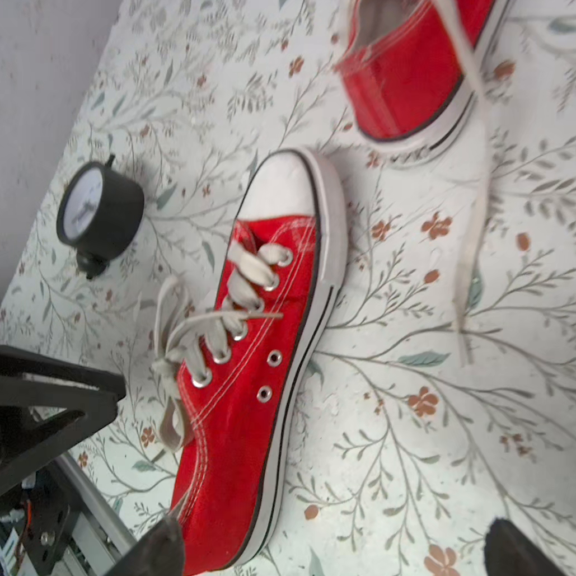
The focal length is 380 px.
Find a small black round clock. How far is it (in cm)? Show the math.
Position in the image: (102, 204)
Edges: (64, 243), (135, 182)
Apparent size = √((135 - 64)² + (243 - 182)²) = 94 px
True size ≈ 8.9 cm
Depth = focal length × true size / apparent size = 380 × 8.9 / 94 = 36.0 cm
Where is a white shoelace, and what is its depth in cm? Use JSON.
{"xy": [181, 332], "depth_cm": 20.6}
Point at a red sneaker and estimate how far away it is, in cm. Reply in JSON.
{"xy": [408, 87], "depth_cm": 19.5}
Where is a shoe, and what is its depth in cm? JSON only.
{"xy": [233, 355], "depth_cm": 20.5}
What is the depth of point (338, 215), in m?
0.234
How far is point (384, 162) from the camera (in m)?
0.251
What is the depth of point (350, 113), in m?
0.275
